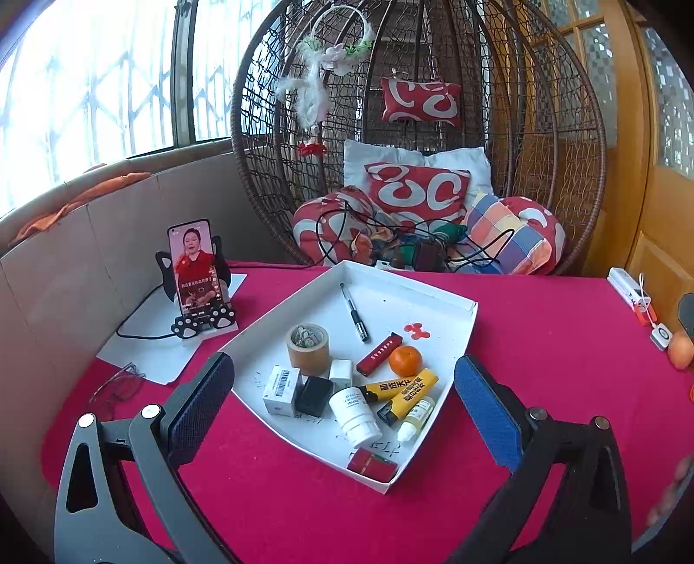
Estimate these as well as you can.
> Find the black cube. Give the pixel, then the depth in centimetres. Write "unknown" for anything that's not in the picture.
(313, 396), 27.5 centimetres
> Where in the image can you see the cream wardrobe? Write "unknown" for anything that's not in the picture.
unknown
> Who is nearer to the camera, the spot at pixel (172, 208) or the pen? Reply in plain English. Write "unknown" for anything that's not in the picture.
The pen is closer to the camera.
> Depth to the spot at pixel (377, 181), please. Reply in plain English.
Depth: 85.6 centimetres.
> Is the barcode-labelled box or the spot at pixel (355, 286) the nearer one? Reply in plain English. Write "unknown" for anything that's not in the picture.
That would be the barcode-labelled box.
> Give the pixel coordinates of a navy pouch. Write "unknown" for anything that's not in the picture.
unknown
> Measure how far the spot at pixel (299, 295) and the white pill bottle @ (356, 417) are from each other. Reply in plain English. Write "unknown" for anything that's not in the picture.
22.4 centimetres
